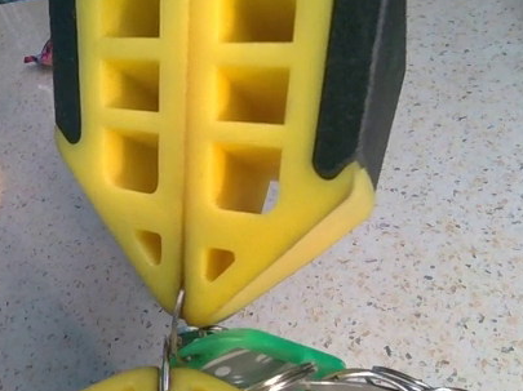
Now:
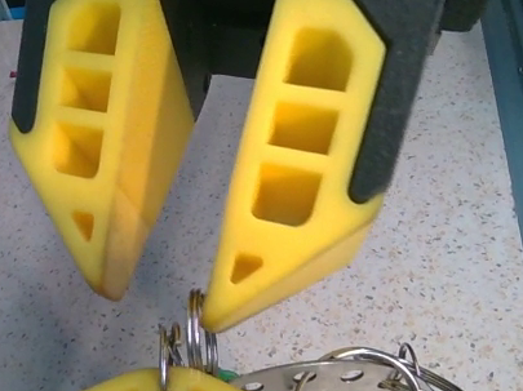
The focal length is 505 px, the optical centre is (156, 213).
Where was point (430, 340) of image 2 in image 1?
[501, 321]
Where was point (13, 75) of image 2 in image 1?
[30, 61]
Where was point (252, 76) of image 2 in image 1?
moved
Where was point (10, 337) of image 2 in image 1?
[52, 339]
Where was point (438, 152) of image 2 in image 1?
[492, 111]
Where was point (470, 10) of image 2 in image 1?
moved
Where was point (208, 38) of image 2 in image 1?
moved
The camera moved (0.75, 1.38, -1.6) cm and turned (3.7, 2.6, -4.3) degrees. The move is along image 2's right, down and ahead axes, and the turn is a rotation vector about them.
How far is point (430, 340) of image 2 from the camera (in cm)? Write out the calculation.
Same point in image 1: (501, 321)
Lens distortion: small
With the camera's turn undone = (501, 321) rotated by (-3.7, -2.6, 4.3) degrees = (464, 377)
Disparity in y = 377 - 340 = 37 px
Pixels from centre = 377 - 213 = 164 px
Depth = (focal length × move down - pixels from centre × move ahead) / disparity = (505 × 1.38 - 164 × (-1.6)) / 37 = (696.9 - (-262.4)) / 37 = 959.3 / 37 = 25.9 cm
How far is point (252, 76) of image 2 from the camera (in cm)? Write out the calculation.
Same point in image 1: it moved, so can't triangulate
Depth by eye ≈ 14.8 cm
